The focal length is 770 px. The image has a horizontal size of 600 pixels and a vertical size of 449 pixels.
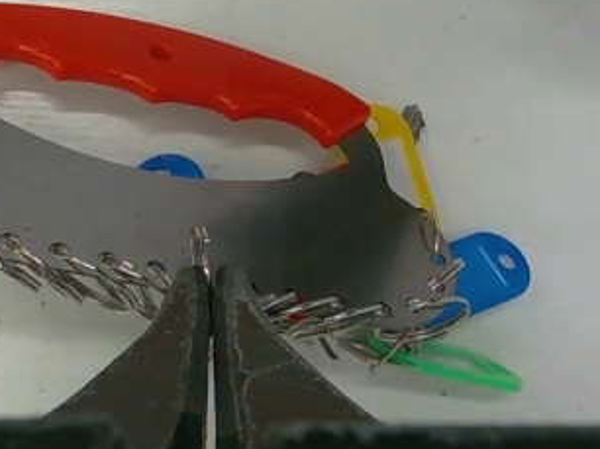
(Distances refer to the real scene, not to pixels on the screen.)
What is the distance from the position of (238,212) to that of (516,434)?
0.458 ft

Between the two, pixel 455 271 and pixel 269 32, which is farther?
pixel 269 32

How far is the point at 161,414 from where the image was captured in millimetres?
77

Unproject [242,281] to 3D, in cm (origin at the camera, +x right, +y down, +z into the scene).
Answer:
(-1.0, 1.0, 13.3)

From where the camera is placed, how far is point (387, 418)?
0.23 metres

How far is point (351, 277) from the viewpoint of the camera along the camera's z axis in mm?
172

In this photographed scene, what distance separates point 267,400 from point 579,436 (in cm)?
5.1

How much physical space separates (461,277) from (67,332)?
0.368ft

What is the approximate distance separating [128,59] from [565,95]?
0.454 feet

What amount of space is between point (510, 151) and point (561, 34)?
4.3 centimetres

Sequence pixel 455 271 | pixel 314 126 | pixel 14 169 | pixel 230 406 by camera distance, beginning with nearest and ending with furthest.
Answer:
1. pixel 230 406
2. pixel 14 169
3. pixel 455 271
4. pixel 314 126

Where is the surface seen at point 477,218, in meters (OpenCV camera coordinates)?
(0.053, -0.002, 0.237)

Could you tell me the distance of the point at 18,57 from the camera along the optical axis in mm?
187

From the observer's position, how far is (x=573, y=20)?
24.9cm

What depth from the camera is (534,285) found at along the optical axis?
0.24 metres

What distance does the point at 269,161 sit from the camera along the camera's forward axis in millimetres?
219

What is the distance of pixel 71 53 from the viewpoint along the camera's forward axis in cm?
18.8

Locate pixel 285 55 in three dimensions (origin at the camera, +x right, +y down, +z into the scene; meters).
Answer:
(-0.005, -0.049, 0.222)

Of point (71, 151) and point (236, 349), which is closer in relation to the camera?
point (236, 349)

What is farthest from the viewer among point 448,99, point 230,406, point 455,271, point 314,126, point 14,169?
point 448,99

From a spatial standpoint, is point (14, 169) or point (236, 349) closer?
point (236, 349)

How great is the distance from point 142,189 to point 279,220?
3.2 cm

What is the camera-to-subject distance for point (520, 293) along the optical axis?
0.23m
